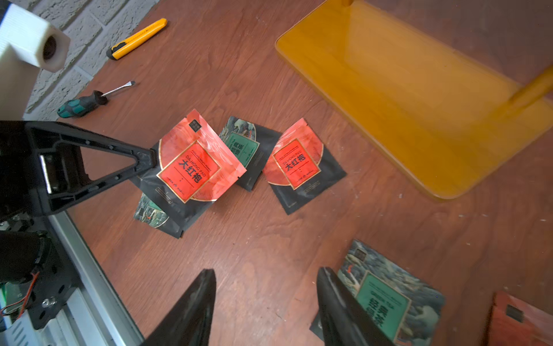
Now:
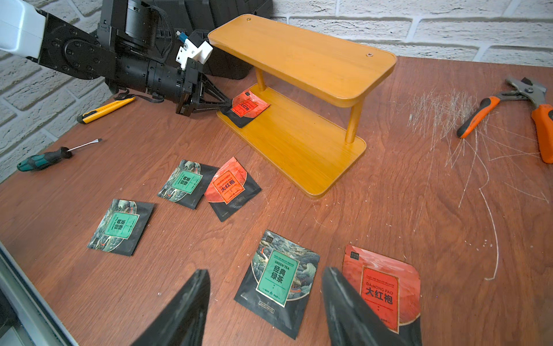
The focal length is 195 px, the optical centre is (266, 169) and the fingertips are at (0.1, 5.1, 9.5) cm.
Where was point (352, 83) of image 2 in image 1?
out of view
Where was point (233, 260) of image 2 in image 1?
[305, 271]
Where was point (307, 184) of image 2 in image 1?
[429, 178]
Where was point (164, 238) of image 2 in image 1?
[214, 222]
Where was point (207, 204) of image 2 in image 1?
[267, 185]
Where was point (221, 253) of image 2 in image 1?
[288, 258]
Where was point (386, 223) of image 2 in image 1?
out of view
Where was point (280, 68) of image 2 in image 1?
out of view
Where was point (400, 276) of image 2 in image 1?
out of view
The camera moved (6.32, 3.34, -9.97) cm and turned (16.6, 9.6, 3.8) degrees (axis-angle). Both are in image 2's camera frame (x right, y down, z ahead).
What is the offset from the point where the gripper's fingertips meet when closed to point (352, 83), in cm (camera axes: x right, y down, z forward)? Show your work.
In image 1: out of view, so can't triangulate
Depth ~ 21.0 cm
Right of the camera ~ 9.3 cm
Down from the camera ~ -8.7 cm
From the fingertips = (right, down, depth) - fingertips = (9.3, -8.7, 21.0) - (0.1, 5.1, 9.5) = (9.2, -13.8, 11.5) cm
Is that point where the fingertips would close? no
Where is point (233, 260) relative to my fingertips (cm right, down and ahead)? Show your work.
In image 1: (305, 271)
Lens distortion: small
With the camera's turn undone = (305, 271) rotated by (-16.6, -9.6, -3.8) degrees = (287, 352)
Disparity in y = 352 - 260 = 92 px
Pixels from centre = 352 - 169 = 183 px
Depth = (focal length * move down - pixels from centre * move ahead) / disparity = (195 * 3.34 - 183 * (-9.97)) / 92 = (651.3 - (-1824.51)) / 92 = 2475.81 / 92 = 26.9 cm
Right of the camera ~ -4.6 cm
Down from the camera ~ 11.6 cm
From the fingertips = (right, down, depth) - fingertips = (-4.6, 11.6, 26.9) - (0.1, 5.1, 9.5) = (-4.7, 6.5, 17.4) cm
Is that point where the fingertips would close? no
